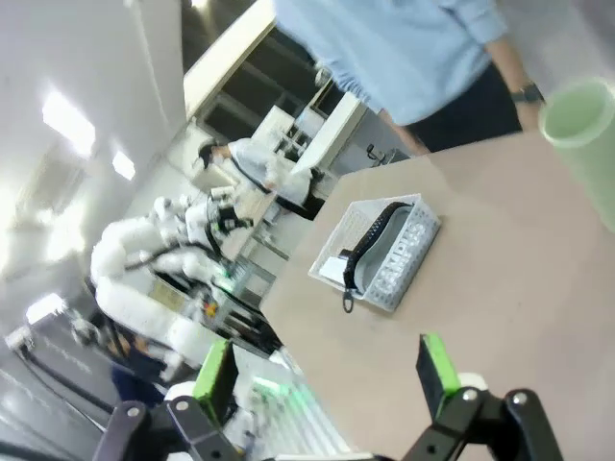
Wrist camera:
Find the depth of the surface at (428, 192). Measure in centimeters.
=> Depth: 71.2 cm.
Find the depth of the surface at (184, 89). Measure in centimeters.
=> It's roughly 488.1 cm from the lens.
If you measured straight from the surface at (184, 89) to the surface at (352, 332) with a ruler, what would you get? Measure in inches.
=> It comes to 210.4 in.
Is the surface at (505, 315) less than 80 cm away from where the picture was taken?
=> yes
